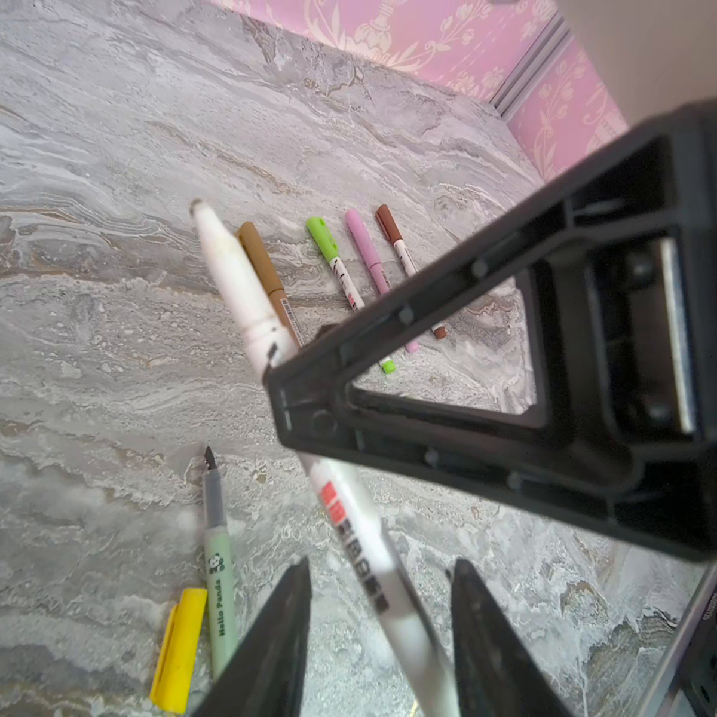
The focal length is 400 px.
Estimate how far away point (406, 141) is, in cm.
51.2
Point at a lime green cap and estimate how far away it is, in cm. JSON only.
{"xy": [316, 222], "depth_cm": 34.0}
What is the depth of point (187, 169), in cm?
30.9
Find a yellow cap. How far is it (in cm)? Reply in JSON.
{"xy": [184, 623], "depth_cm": 17.8}
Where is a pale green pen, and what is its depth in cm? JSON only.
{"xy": [216, 539], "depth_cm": 19.8}
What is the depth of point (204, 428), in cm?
22.8
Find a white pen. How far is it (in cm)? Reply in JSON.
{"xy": [336, 484], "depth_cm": 9.2}
